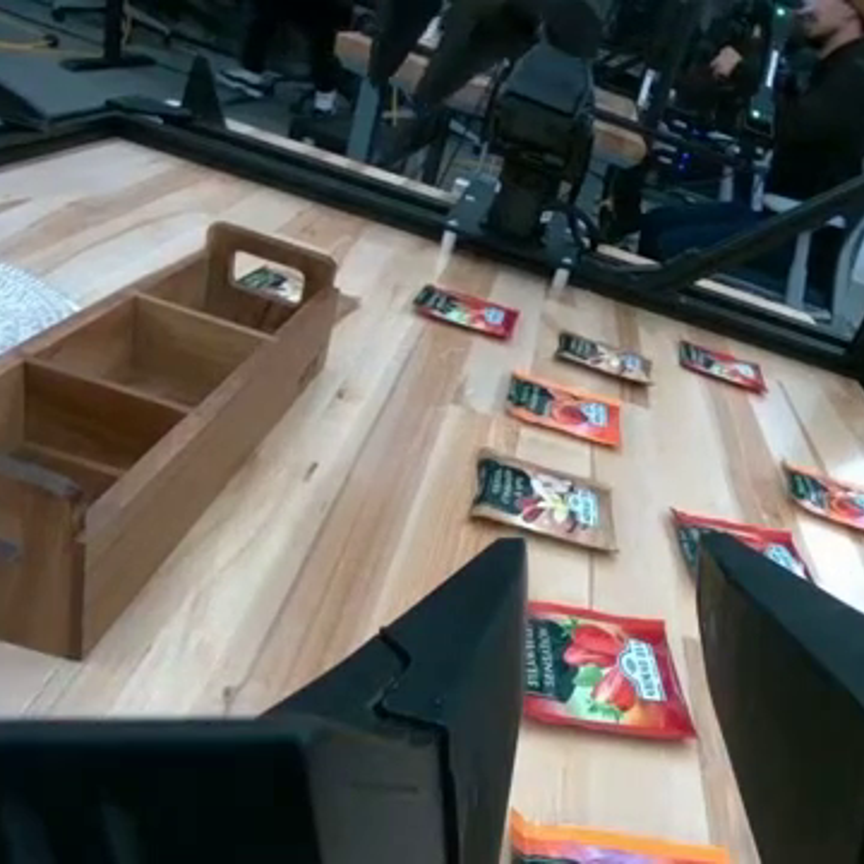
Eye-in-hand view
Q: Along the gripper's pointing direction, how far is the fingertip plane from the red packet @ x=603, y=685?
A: About 15.6 cm.
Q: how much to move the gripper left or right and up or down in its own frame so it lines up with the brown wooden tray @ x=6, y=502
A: Left 16.1 cm, then down 3.4 cm.
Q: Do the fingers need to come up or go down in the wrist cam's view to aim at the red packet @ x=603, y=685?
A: Down.
